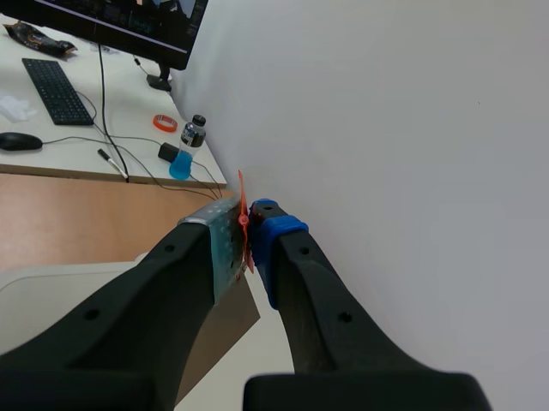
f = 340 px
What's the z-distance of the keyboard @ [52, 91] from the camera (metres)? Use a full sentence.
The camera sees the keyboard @ [52, 91] at a depth of 1.117 metres.

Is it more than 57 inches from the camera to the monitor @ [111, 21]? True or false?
false

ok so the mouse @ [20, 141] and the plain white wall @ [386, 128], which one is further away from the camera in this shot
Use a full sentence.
Comparing the plain white wall @ [386, 128] and the mouse @ [20, 141], the more distant object is the mouse.

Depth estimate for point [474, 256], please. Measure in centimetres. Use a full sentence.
In camera coordinates, point [474, 256] has a depth of 58.9 centimetres.

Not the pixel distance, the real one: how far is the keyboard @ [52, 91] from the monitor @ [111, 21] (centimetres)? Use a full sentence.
The estimated distance from the monitor @ [111, 21] to the keyboard @ [52, 91] is 31.5 centimetres.

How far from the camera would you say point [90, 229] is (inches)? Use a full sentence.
Point [90, 229] has a depth from the camera of 32.0 inches.

